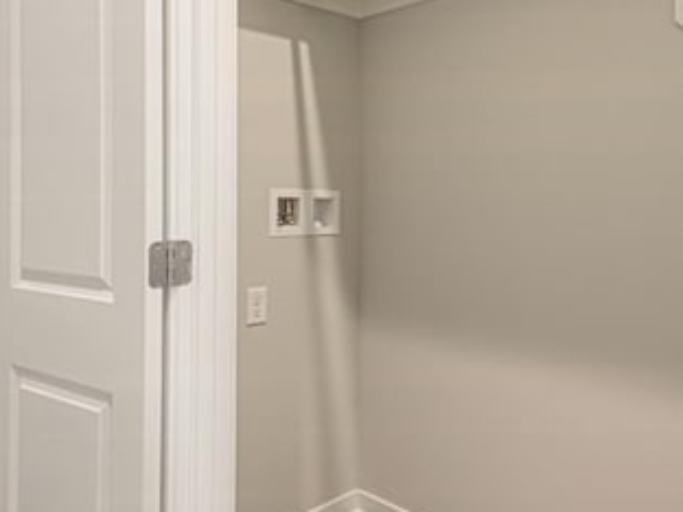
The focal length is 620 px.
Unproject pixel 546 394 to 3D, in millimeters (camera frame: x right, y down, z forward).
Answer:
(670, 445, 1989)

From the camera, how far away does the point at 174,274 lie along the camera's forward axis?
4.58 feet

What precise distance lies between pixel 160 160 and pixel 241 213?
91cm

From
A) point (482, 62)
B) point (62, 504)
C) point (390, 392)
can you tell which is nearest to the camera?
point (62, 504)

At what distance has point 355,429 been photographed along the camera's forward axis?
105 inches

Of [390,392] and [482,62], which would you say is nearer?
[482,62]

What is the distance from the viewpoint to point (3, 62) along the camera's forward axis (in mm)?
1676

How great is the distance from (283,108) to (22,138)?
3.06 feet

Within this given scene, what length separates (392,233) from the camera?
8.15 ft

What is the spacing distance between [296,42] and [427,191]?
75 cm

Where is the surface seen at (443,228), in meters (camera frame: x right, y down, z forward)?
(0.39, -0.11, 2.29)

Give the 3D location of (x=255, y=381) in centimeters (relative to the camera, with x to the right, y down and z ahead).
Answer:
(-29, 44, 238)

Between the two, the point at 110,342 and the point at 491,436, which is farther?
the point at 491,436

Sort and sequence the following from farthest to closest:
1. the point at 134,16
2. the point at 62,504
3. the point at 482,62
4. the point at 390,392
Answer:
the point at 390,392 > the point at 482,62 > the point at 62,504 > the point at 134,16

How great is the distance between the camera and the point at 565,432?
1.94 metres

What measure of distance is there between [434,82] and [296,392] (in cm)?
129

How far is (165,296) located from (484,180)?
46.4 inches

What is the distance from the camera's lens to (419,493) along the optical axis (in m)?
2.46

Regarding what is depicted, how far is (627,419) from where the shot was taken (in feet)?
5.82

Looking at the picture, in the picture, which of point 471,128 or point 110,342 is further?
point 471,128

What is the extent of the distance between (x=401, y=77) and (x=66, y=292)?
142cm

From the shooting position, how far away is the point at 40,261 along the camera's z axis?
1.62m

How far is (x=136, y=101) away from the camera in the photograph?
1351 mm
